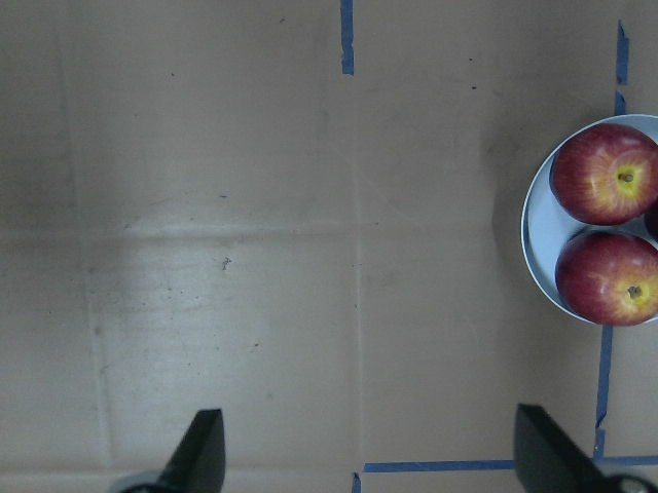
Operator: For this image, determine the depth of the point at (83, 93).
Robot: 410 mm
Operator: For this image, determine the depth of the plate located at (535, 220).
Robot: 414 mm
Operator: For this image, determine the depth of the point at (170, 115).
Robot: 412 mm
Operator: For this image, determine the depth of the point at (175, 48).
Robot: 403 mm
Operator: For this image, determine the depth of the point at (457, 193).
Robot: 419 mm
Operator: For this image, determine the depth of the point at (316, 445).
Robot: 458 mm
